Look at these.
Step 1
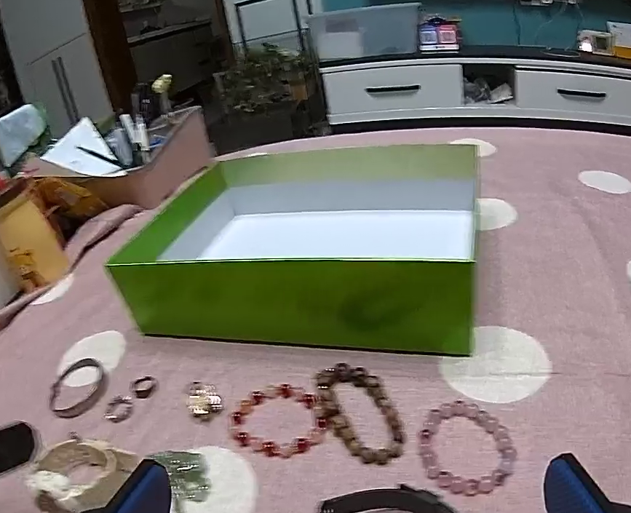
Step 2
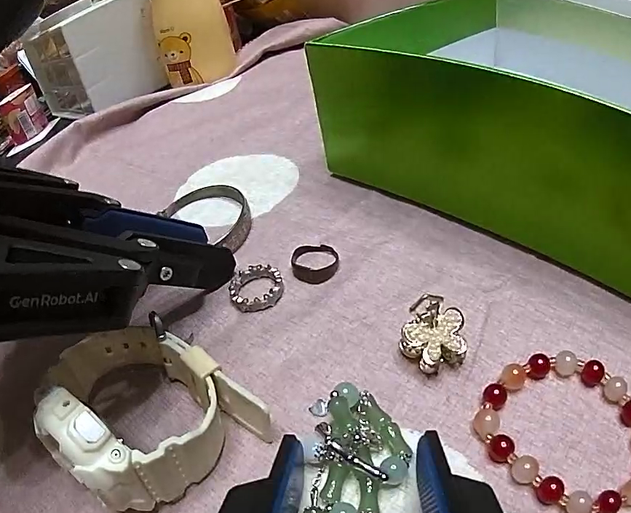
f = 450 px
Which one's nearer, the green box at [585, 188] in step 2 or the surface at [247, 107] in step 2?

The green box at [585, 188] in step 2

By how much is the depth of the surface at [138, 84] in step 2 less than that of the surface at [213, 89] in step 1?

3.43 meters

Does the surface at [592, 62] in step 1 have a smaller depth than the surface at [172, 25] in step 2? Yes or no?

No

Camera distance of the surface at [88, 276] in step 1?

0.49 meters

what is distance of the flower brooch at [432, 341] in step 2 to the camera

0.13 meters

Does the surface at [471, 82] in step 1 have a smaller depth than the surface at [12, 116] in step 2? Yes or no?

No

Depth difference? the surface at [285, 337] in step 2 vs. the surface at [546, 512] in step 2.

0.06 meters

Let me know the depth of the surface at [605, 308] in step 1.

0.28 meters

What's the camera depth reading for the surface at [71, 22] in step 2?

0.33 meters

